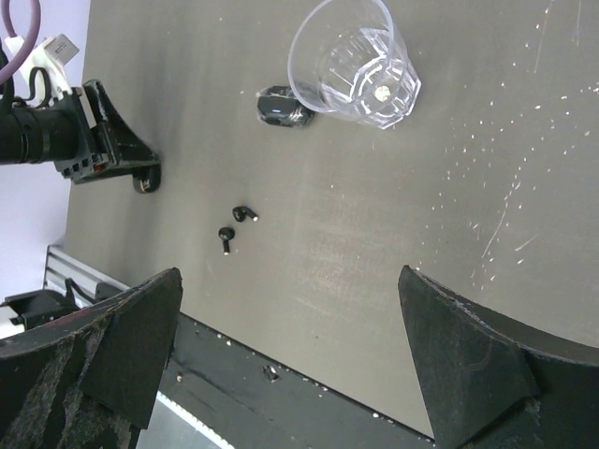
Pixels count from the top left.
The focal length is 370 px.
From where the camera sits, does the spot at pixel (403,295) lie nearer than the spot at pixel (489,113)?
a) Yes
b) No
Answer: a
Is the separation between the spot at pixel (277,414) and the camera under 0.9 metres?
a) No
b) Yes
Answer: b
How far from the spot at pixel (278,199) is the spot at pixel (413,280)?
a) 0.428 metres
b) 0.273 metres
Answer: b
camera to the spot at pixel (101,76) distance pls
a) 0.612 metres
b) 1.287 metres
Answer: a
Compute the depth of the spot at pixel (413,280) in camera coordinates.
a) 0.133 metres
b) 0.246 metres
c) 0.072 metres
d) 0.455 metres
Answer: a
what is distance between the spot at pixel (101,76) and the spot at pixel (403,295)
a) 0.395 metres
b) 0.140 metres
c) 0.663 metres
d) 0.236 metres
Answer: c
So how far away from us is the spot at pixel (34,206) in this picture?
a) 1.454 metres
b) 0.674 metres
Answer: b
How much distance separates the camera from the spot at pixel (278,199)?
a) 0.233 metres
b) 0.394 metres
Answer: b
